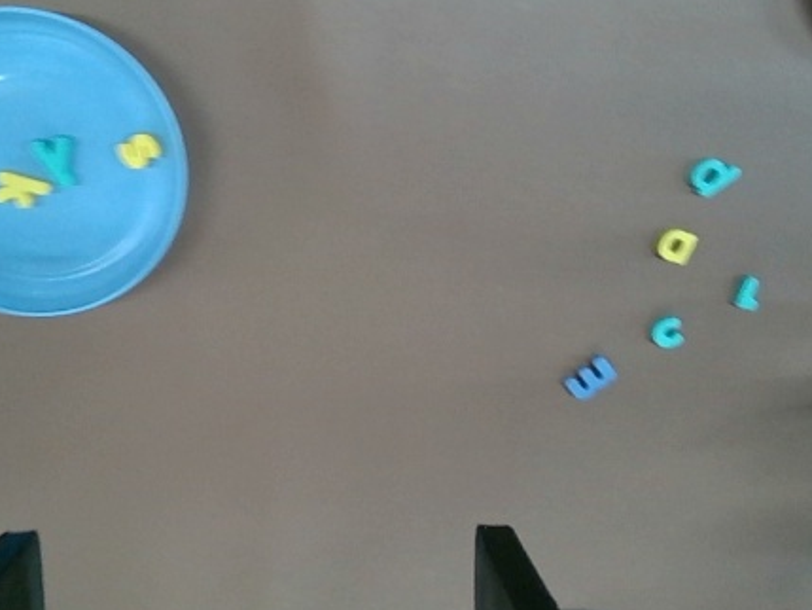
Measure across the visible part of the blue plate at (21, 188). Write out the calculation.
Physical size ≈ 19.7 cm
Opposite edges: (21, 8), (21, 313)
Size in pixels = 313 - 8 = 305 px
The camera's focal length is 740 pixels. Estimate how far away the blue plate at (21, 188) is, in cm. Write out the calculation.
Depth = focal length · physical size / size in pixels = 740 · 19.7 / 305 = 47.8 cm
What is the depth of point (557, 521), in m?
0.634
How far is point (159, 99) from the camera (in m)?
0.453
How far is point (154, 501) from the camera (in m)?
0.586
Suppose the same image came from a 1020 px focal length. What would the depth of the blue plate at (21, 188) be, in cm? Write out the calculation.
Depth = focal length · physical size / size in pixels = 1020 · 19.7 / 305 = 65.9 cm
